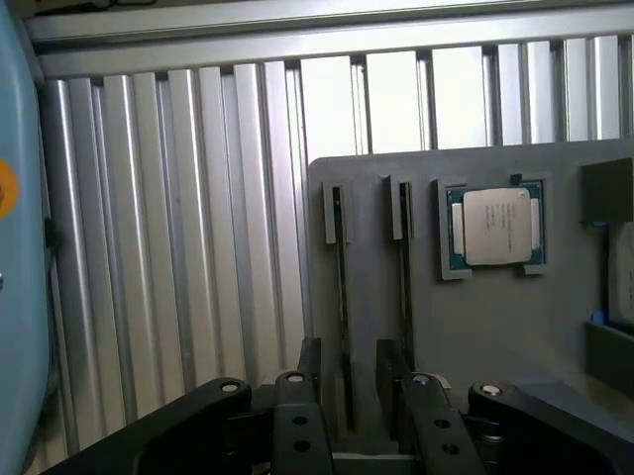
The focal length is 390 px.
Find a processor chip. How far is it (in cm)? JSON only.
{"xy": [496, 213], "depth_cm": 21.7}
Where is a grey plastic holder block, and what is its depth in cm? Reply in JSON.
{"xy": [500, 324], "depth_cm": 23.4}
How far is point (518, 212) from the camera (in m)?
0.217
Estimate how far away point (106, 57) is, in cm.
24.0
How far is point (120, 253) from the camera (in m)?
0.246
